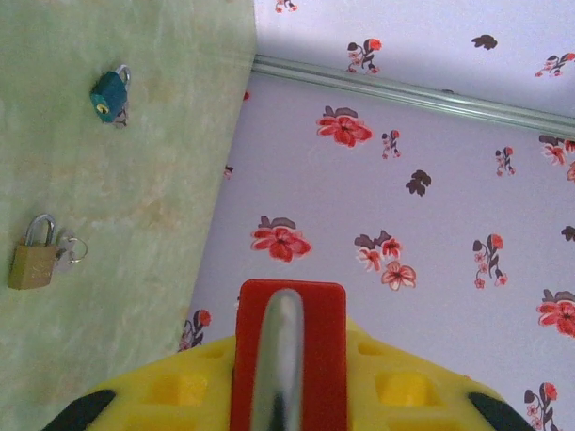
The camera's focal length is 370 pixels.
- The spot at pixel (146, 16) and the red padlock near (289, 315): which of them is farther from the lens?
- the spot at pixel (146, 16)
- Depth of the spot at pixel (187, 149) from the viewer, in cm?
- 46.1 cm
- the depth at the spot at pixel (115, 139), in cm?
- 28.1 cm
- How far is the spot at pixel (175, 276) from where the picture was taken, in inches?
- 20.5 in
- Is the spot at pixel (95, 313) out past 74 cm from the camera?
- no
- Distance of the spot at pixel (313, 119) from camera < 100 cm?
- yes
